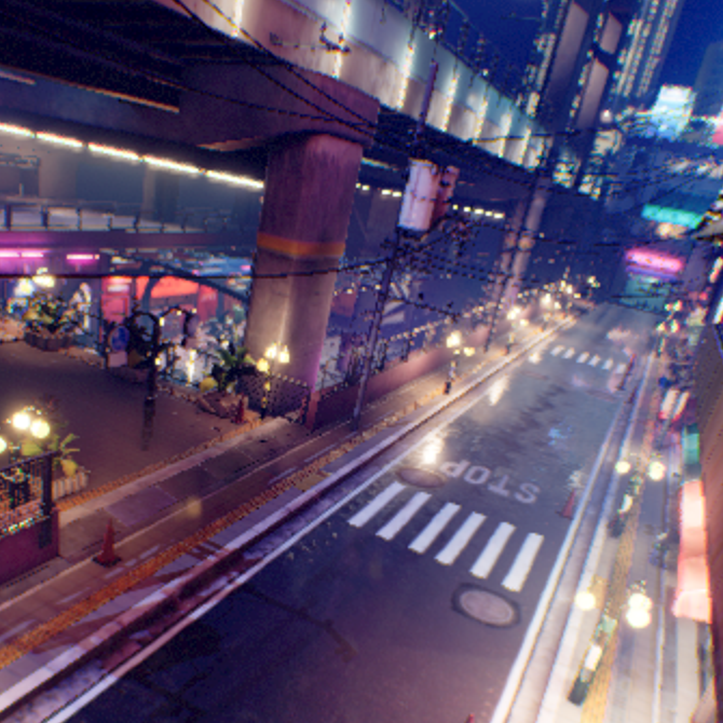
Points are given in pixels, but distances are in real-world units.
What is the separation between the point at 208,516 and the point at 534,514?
899cm

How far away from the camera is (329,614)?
39.6 feet

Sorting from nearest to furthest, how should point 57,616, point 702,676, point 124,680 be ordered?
point 124,680 → point 57,616 → point 702,676

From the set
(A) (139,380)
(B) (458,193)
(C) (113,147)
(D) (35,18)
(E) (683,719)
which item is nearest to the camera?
(E) (683,719)

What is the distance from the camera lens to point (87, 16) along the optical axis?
16.5 metres

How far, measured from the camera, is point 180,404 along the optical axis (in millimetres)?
19758

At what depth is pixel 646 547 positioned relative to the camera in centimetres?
1741

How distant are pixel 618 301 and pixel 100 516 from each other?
7323 centimetres

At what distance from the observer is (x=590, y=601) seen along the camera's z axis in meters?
10.4

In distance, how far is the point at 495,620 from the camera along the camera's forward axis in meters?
13.0

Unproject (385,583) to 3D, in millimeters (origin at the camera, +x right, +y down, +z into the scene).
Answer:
(464, 4540, 13477)

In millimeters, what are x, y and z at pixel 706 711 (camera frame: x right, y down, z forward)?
(5483, 5603, 10631)

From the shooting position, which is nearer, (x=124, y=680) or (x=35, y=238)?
(x=124, y=680)

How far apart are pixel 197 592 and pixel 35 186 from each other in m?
60.9

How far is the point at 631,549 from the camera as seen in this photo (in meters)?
17.1

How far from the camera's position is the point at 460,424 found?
81.6 feet

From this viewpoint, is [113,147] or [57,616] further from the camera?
[113,147]

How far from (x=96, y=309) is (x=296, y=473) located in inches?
1213

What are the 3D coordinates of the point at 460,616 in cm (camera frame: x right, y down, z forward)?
(191, 499, 1293)

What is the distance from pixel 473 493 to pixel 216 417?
751 cm

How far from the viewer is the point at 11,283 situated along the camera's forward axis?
36914 mm

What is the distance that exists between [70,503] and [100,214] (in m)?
54.2

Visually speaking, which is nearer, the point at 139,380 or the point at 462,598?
the point at 462,598
